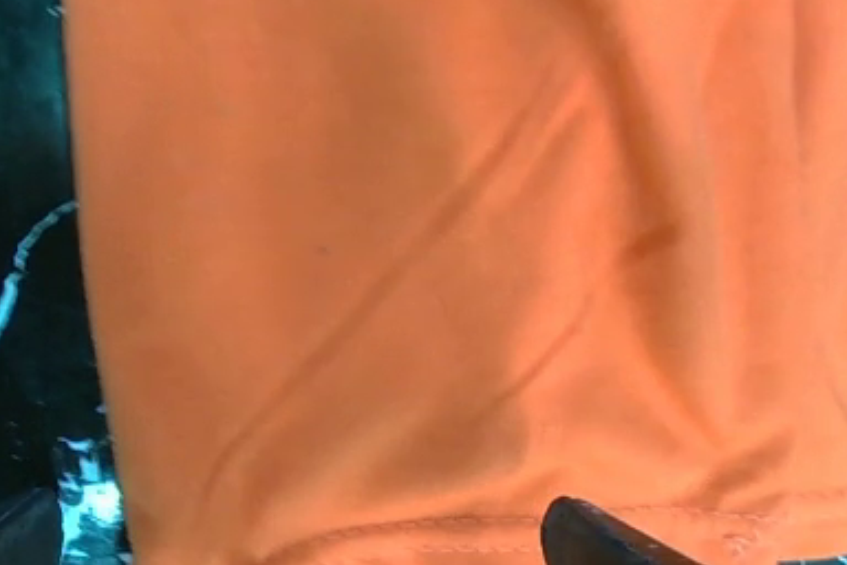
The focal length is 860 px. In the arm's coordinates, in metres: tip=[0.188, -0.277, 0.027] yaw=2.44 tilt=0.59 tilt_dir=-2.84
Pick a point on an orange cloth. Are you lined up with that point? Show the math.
Orange cloth: pixel (501, 195)
Spot straight below the gripper: (285, 502)
Offset right in the image ≈ 0.041 m
Offset up in the image ≈ 0.054 m
Image right, in the arm's axes = (cos(yaw), sin(yaw)) = (cos(2.44), sin(2.44)) = (-0.764, 0.645)
Image up, in the arm's axes = (-sin(yaw), cos(yaw)) = (-0.645, -0.764)
Move = offset right × image right + offset up × image up = 0.041 × (-0.764, 0.645) + 0.054 × (-0.645, -0.764) = (-0.066, -0.015) m
Target = tip + move = (0.188, -0.277) + (-0.066, -0.015) = (0.122, -0.292) m
Length of the move = √((-0.066)² + (-0.015)²) = 0.068 m
Lined up (within 0.02 m)? 0.068 ≥ 0.02, so no
